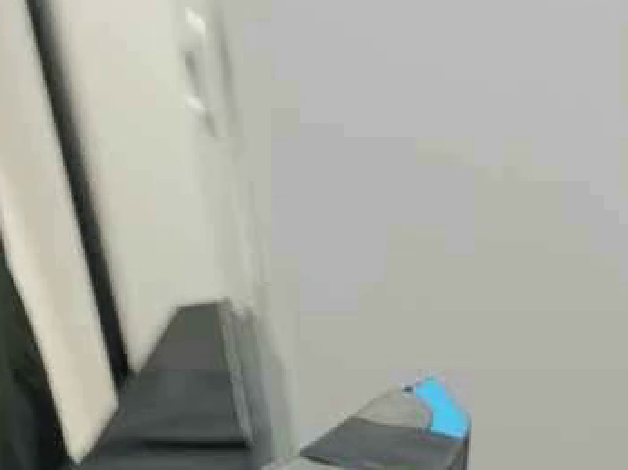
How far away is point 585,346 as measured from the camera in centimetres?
26.8

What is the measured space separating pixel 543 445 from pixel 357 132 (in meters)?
0.12

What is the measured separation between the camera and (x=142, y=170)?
1.11 meters

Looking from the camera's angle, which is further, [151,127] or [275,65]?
[151,127]

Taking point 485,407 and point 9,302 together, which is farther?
point 9,302

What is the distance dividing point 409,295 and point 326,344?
0.03 metres

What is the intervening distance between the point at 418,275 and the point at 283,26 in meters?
0.09

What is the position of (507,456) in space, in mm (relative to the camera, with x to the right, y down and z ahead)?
(67, 76, 272)

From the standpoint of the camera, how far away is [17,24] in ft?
3.48

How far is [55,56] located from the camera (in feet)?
3.53

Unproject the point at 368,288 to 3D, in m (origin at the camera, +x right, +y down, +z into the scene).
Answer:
(0.017, 0.017, 0.257)

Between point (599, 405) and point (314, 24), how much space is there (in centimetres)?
15.7

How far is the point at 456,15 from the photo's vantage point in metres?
0.24

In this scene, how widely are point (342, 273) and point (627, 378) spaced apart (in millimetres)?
105

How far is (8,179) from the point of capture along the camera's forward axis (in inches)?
43.33

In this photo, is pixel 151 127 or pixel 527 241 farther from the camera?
pixel 151 127

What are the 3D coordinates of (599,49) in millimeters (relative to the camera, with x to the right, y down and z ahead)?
(86, -55, 251)

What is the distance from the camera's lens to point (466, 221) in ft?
0.84

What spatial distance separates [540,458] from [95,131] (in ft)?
3.04

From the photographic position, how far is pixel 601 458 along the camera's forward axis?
0.906ft

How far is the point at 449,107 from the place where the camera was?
249 millimetres
